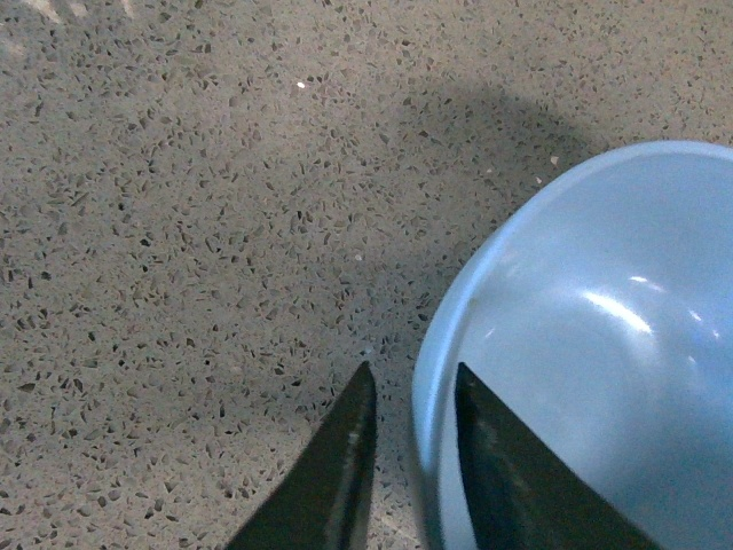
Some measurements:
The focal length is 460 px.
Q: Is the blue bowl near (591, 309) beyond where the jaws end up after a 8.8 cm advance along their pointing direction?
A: nope
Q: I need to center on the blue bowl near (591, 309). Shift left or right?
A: right
